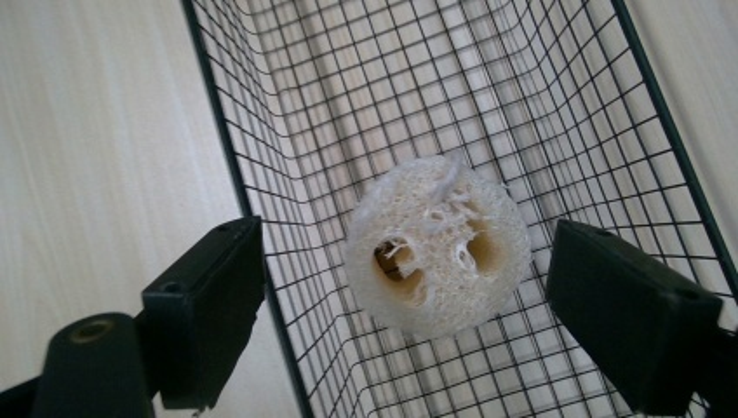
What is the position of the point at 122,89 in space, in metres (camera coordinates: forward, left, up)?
(0.232, 0.152, 0.073)

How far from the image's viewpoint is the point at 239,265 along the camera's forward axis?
81 millimetres

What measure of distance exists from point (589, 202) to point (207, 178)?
0.697 ft

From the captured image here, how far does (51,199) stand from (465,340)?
26.1 centimetres

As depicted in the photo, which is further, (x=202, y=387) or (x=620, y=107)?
(x=620, y=107)

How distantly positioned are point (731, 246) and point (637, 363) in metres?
0.183

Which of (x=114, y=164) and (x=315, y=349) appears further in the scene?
(x=114, y=164)

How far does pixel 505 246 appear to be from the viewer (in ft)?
0.407

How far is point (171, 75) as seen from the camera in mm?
229

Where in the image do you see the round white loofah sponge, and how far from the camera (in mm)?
(439, 246), 126 mm

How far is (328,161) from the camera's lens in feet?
0.707

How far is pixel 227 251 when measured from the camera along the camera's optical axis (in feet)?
0.256

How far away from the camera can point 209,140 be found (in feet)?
0.734

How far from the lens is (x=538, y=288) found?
0.199 meters

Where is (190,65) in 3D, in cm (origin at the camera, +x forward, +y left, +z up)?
(22.8, 10.8, 8.7)

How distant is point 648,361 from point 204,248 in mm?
86

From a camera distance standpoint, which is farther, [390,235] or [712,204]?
[712,204]

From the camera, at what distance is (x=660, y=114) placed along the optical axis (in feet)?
0.428
